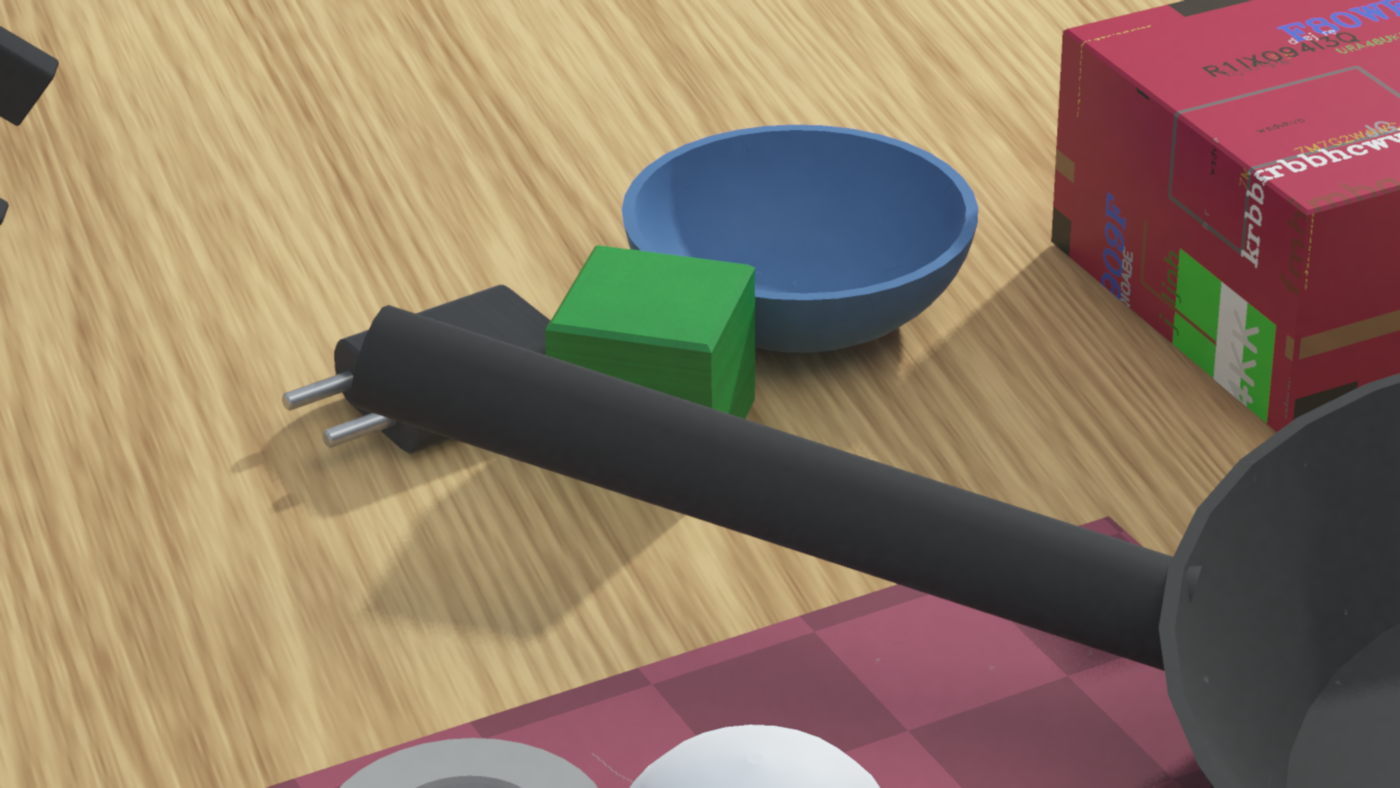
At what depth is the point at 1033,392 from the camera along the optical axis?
82.8cm

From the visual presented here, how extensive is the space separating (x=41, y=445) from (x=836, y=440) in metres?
0.183

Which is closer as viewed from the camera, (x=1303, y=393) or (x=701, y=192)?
(x=1303, y=393)

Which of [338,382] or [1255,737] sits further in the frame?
[338,382]

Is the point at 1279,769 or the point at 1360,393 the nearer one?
the point at 1279,769

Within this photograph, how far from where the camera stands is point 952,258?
824 mm

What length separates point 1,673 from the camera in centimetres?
73.7

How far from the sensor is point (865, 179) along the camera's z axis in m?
0.878

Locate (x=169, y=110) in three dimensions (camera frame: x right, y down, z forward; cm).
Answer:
(-14.3, -7.6, 95.0)

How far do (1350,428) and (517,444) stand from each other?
175mm

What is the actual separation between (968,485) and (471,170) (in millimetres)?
191

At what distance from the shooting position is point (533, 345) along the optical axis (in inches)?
32.05

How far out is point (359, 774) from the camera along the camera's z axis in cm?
67.6

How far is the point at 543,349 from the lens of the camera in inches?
32.05

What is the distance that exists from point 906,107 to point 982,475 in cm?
17.9

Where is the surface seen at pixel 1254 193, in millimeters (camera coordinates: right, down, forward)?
(125, -45, 794)

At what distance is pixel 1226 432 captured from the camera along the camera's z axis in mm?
812
